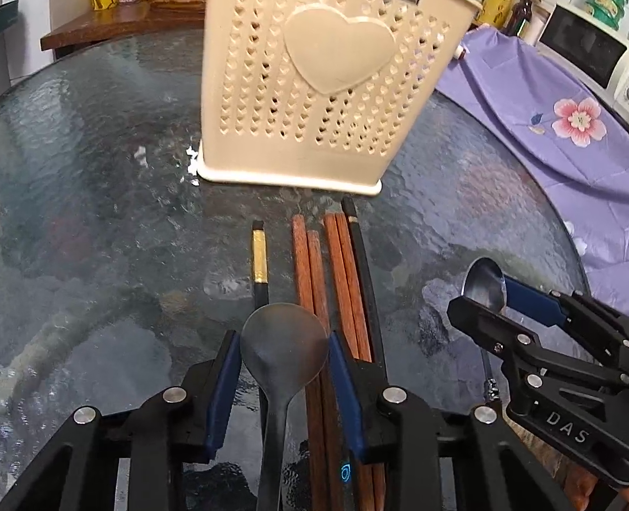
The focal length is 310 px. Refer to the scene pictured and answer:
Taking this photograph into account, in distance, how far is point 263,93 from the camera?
0.148m

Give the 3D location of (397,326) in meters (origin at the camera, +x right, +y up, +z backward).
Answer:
(0.046, -0.039, -0.164)

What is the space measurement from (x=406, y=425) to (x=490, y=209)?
10.95 inches

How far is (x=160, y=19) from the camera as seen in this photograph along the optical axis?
17.79 inches

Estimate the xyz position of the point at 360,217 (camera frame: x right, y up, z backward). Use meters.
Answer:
(0.032, 0.026, -0.209)

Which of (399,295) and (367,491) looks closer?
(367,491)

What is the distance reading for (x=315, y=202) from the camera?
0.205 m

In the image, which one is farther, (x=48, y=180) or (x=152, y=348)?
(x=48, y=180)

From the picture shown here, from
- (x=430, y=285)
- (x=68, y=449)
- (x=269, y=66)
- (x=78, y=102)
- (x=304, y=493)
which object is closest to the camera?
(x=68, y=449)

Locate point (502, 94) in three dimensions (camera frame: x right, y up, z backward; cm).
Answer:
(52.1, 43.1, -64.4)

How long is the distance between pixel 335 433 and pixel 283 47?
0.587 feet

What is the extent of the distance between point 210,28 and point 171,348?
152 millimetres

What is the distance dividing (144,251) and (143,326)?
0.142 feet

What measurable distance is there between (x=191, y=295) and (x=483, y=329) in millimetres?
144

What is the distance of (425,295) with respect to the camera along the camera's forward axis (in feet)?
0.603

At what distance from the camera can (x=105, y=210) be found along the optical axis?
155mm

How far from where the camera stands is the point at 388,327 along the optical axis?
0.163 m

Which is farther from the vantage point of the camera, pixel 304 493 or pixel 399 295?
pixel 399 295

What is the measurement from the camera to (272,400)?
11.2 cm

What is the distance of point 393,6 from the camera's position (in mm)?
111

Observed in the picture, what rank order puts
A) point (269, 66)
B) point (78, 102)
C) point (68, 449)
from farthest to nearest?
point (78, 102) > point (269, 66) > point (68, 449)

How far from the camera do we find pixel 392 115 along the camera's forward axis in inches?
6.70

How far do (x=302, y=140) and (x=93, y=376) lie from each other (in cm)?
17.0
